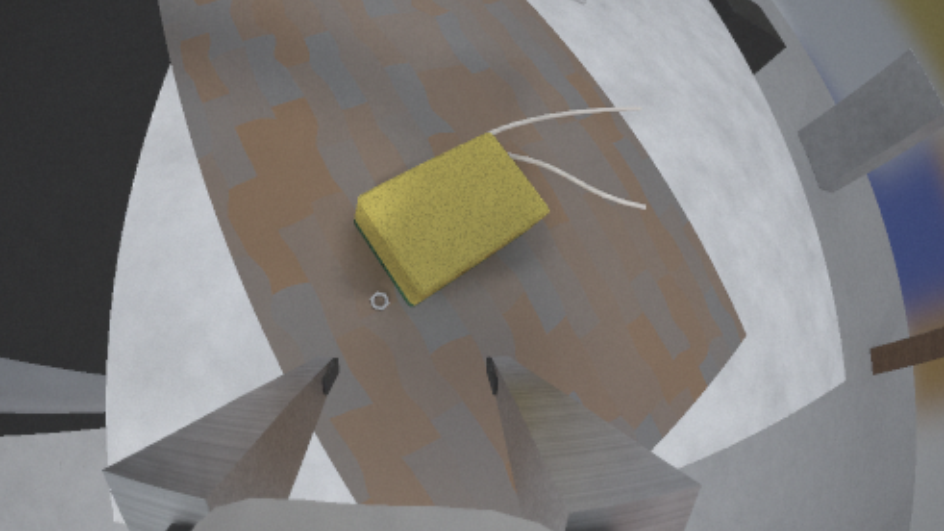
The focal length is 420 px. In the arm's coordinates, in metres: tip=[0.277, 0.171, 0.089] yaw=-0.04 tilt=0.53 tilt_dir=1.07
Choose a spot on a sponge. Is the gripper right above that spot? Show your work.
Sponge: at (447, 216)
Where the gripper would land: (388, 372)
Offset right in the image ≈ 0.026 m
Offset up in the image ≈ 0.081 m
Image right, in the arm's axes = (cos(yaw), sin(yaw)) = (cos(-0.04), sin(-0.04)) = (0.999, -0.040)
Image up, in the arm's axes = (-sin(yaw), cos(yaw)) = (0.040, 0.999)
Move = offset right × image right + offset up × image up = 0.026 × (0.999, -0.040) + 0.081 × (0.040, 0.999) = (0.029, 0.080) m
Target = tip + move = (0.277, 0.171) + (0.029, 0.080) = (0.306, 0.251) m
Distance to move = √(0.029² + 0.080²) = 0.085 m
Lined up (within 0.02 m)? 0.085 ≥ 0.02, so no
